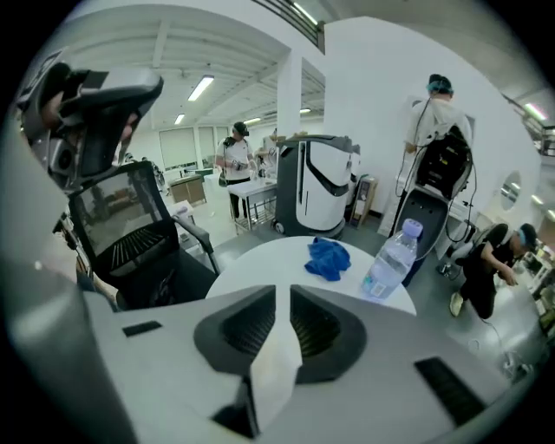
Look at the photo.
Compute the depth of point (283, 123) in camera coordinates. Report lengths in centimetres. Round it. 145 cm.
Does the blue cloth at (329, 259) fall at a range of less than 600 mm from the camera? Yep.
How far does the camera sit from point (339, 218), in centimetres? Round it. 129 cm.
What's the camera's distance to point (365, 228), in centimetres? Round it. 163 cm.
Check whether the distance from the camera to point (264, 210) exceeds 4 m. Nope.
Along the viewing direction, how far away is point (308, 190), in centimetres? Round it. 110 cm.
